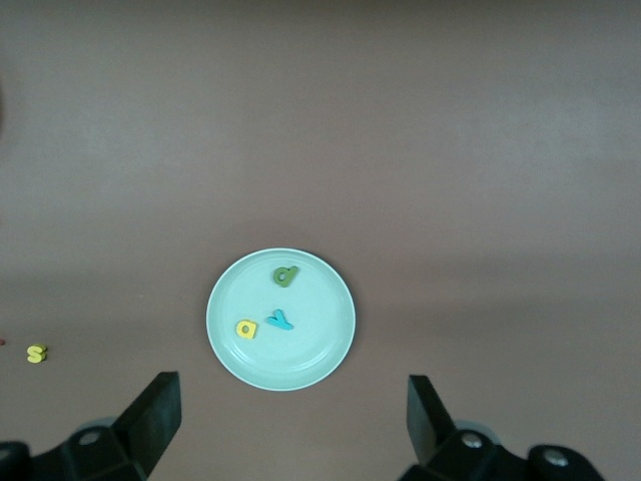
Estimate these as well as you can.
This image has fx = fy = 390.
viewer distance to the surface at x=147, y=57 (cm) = 49.4
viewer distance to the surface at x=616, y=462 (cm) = 57.7
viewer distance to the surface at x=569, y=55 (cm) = 50.2
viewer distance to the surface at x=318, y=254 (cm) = 53.0
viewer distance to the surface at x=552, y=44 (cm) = 50.0
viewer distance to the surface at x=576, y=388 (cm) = 56.2
